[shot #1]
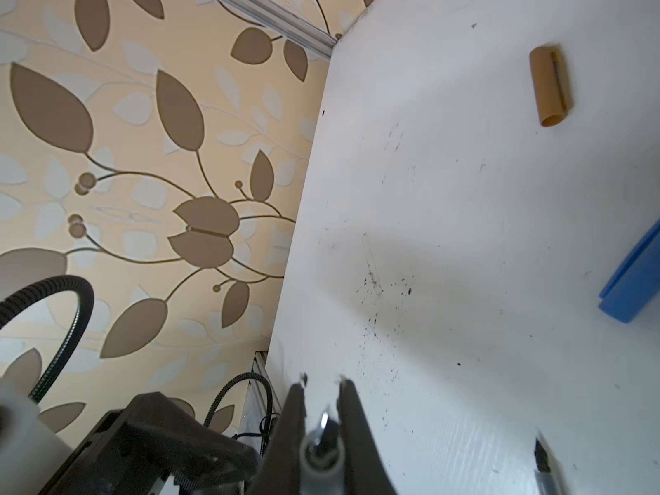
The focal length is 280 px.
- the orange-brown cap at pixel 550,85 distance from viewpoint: 7.5 inches.
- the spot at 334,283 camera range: 16.7 inches.
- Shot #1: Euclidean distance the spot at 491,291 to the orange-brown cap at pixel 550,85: 5.5 inches.
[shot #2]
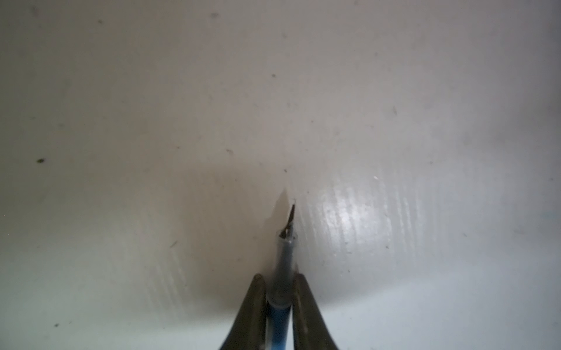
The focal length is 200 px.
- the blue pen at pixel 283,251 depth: 3.7 inches.
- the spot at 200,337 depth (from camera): 4.1 inches.
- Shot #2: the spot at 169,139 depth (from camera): 3.2 inches.
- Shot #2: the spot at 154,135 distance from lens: 3.2 inches.
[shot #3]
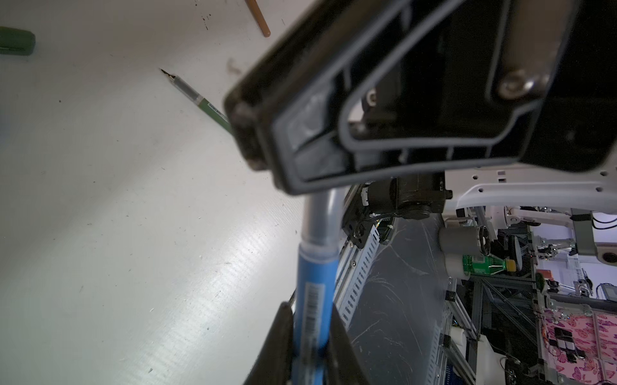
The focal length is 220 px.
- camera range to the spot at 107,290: 7.3 inches.
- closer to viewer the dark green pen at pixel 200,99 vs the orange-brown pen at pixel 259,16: The dark green pen.
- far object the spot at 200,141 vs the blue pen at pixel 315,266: The spot at 200,141.
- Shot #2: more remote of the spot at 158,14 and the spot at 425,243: The spot at 425,243.
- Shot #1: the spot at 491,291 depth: 8.4 inches.
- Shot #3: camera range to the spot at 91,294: 7.1 inches.
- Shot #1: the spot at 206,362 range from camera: 25.9 inches.
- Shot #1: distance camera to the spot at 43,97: 18.5 inches.
